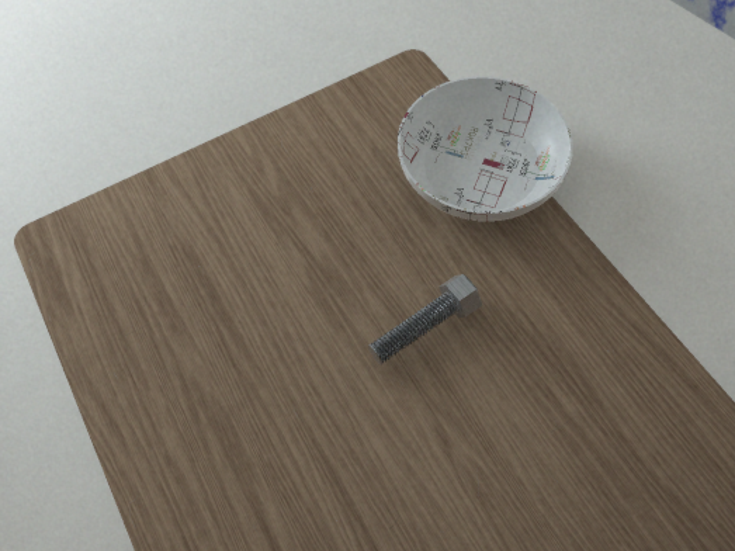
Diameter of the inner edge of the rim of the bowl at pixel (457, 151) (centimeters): 9 centimeters
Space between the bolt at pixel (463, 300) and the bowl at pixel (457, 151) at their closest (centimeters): 3 centimeters
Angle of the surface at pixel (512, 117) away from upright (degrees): 54 deg
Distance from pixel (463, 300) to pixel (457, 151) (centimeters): 10 centimeters
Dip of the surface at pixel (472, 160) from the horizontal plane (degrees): 0 deg
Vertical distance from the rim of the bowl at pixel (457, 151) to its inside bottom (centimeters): 2 centimeters
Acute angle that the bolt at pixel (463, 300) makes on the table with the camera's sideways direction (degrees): 35 deg
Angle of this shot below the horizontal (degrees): 61 deg
